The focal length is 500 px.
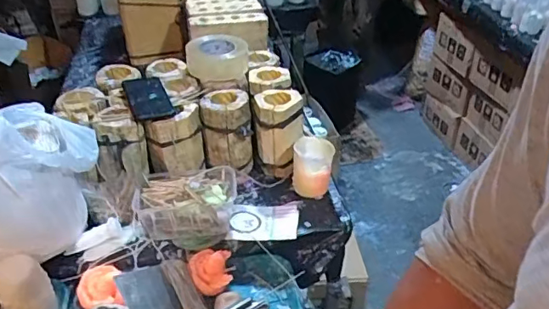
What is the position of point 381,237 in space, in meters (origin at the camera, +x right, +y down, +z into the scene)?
(0.399, 0.310, 1.874)

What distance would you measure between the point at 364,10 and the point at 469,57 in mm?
734

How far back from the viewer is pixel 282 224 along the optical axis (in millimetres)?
863

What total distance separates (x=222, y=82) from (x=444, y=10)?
66.60 inches

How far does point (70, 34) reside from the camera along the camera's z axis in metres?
1.69

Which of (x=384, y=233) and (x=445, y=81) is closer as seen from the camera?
(x=384, y=233)

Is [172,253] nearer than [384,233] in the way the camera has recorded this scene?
Yes

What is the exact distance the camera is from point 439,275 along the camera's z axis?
41.6 centimetres

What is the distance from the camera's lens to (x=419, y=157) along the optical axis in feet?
7.44

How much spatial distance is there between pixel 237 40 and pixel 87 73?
0.54m

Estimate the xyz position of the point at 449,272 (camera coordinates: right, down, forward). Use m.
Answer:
(0.141, 0.095, 0.405)

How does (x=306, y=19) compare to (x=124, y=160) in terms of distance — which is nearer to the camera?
(x=124, y=160)

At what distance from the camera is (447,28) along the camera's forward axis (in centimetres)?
227.6

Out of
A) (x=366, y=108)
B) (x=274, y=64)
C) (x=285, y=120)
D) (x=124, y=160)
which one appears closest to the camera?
(x=124, y=160)

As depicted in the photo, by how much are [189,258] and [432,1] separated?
78.34 inches

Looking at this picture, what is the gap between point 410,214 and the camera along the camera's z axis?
6.385 ft

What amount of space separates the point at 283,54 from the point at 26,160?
1408 mm

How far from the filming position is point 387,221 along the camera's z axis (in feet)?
6.32

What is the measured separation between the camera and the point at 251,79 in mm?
1027

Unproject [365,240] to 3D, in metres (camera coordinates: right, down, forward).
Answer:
(0.339, 0.323, 1.880)

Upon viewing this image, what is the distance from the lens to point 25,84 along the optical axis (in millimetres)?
2194

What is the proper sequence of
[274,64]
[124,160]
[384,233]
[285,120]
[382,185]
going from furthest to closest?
1. [382,185]
2. [384,233]
3. [274,64]
4. [285,120]
5. [124,160]

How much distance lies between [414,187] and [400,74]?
0.93 m
